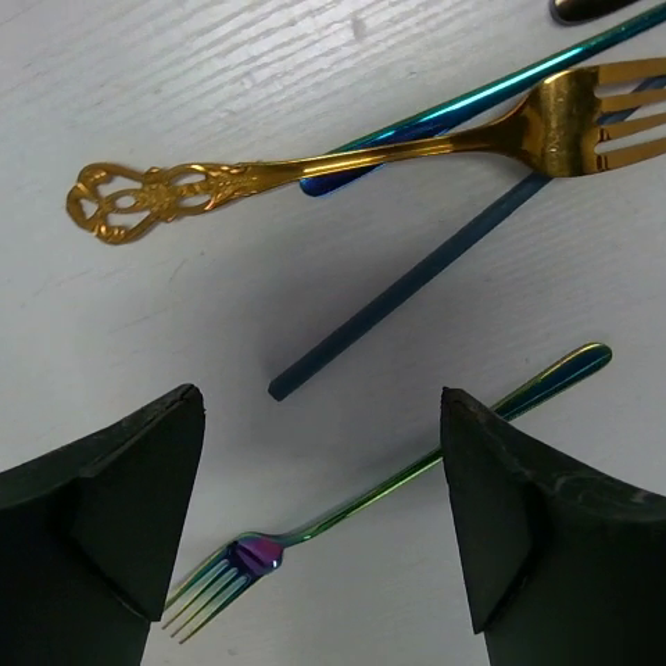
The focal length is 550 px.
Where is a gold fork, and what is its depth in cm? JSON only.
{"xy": [551, 132], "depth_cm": 14.2}
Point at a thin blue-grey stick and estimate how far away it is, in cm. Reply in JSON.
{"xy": [319, 353], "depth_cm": 19.6}
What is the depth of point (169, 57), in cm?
15.9
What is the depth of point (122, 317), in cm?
19.4
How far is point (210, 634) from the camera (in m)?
0.262
